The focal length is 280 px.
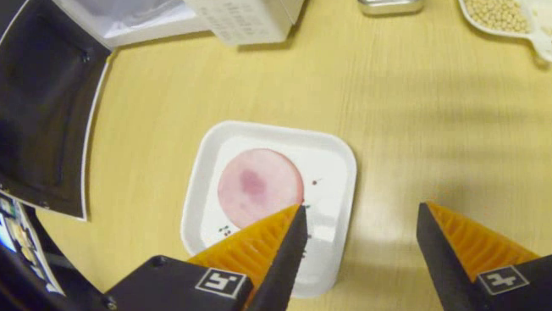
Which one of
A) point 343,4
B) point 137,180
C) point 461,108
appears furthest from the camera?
point 137,180

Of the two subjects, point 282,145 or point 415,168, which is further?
point 282,145

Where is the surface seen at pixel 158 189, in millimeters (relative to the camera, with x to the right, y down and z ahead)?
(-136, 49, 296)

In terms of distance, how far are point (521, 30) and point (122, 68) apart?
57.4 cm

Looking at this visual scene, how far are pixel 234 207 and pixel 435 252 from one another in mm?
169

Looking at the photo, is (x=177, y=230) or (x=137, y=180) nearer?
(x=177, y=230)

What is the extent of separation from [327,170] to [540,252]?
0.200 m

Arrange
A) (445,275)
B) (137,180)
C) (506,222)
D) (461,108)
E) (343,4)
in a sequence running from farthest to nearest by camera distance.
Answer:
(137,180)
(343,4)
(461,108)
(506,222)
(445,275)

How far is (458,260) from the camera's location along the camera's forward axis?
8.1 centimetres

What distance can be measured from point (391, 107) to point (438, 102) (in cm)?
4.2

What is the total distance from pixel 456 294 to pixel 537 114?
202 mm

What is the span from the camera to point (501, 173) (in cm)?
16.2

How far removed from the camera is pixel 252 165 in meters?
0.240

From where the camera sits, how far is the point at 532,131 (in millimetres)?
153

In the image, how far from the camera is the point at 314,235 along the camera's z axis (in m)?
0.214

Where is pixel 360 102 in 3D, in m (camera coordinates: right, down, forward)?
(0.073, -0.052, 0.226)

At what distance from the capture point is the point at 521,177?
6.01 inches

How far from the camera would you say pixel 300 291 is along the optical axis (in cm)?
19.9

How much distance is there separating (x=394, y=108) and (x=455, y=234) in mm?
146

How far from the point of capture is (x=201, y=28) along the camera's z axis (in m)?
0.304

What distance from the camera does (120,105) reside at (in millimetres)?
376

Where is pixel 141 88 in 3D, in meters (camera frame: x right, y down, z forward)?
(-0.204, -0.096, 0.362)
